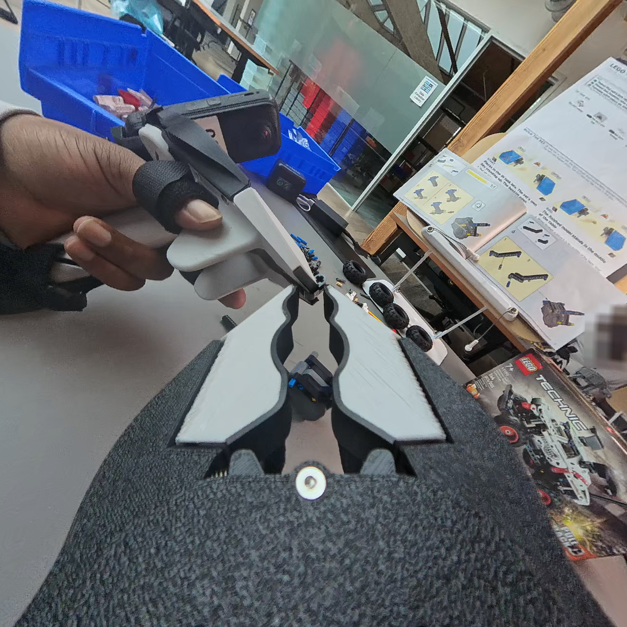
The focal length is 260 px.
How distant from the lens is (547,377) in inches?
16.89

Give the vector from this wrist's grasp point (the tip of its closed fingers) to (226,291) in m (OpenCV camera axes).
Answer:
(-0.056, 0.000, 0.016)

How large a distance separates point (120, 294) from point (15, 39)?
0.481 m

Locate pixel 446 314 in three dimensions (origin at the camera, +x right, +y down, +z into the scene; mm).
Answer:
(1163, 13, 2305)

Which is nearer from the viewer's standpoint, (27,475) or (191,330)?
(27,475)

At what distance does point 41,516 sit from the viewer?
0.417 ft

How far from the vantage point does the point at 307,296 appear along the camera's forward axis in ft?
0.491

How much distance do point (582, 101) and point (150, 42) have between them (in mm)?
755

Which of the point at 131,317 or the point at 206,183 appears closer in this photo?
the point at 206,183

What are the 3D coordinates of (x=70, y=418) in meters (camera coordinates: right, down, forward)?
(-0.144, 0.062, 0.155)

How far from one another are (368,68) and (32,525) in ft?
17.268

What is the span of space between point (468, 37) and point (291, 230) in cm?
464.3

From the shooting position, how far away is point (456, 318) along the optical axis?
2.206m

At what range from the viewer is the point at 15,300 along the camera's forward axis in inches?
6.61

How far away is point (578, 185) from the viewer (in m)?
0.433

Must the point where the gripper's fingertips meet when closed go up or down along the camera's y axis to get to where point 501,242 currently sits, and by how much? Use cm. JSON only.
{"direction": "up", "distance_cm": 10.7}

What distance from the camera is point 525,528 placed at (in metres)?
0.049

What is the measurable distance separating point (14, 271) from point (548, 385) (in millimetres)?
634

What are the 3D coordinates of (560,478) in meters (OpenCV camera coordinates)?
(0.358, 0.239, 0.382)

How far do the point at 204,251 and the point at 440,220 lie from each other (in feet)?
1.501

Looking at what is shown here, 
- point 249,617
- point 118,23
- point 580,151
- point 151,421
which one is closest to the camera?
point 249,617

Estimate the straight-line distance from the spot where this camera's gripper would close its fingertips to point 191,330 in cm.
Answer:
14.7

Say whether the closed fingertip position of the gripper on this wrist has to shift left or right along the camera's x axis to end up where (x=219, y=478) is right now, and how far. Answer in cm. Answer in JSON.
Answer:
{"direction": "left", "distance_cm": 1.9}

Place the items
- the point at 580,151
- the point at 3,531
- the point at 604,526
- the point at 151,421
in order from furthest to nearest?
the point at 580,151 > the point at 604,526 > the point at 3,531 > the point at 151,421

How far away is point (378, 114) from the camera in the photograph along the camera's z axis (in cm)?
388.4

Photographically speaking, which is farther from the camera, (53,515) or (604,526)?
(604,526)

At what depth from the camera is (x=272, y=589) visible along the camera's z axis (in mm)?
39
